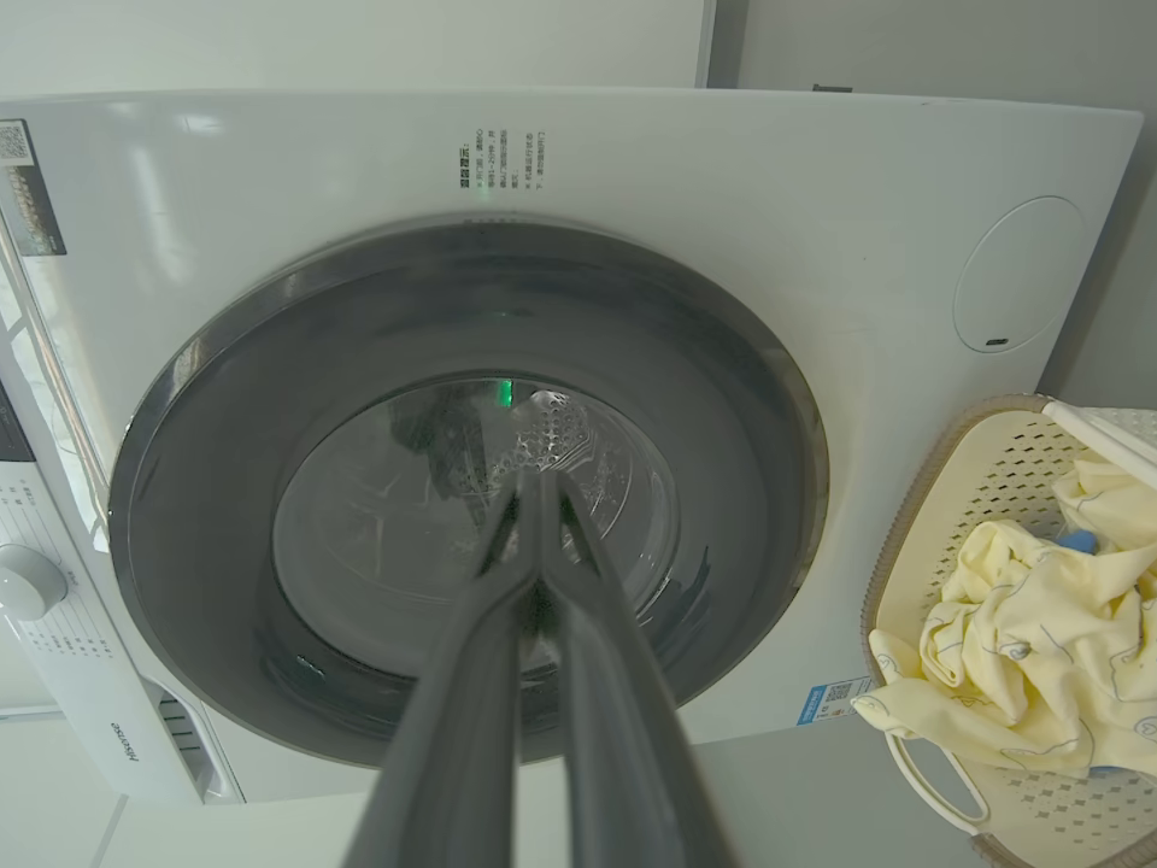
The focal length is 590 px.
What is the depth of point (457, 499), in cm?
41.9
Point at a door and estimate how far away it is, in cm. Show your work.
Pixel: (230, 457)
Opposite edges: (113, 550), (818, 412)
Span in the image = sqrt((818 - 113)**2 + (550 - 412)**2) = 718 px
True span ~ 38.0 cm
Distance from the camera = focal length * true span / span in the image = 590 * 38.0 / 718 = 31.2 cm
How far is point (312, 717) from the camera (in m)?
0.39
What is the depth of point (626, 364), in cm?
31.3
